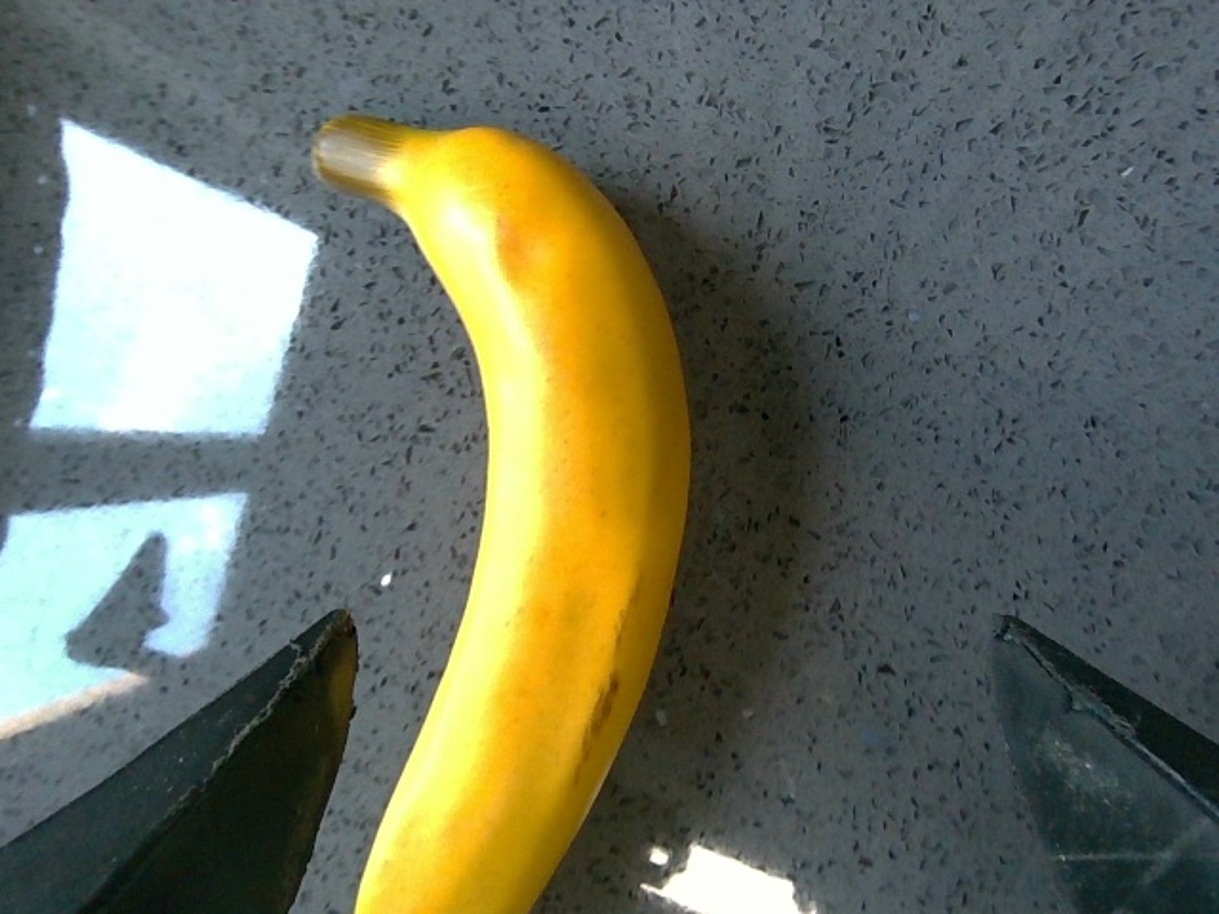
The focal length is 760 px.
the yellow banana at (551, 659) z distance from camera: 13.1cm
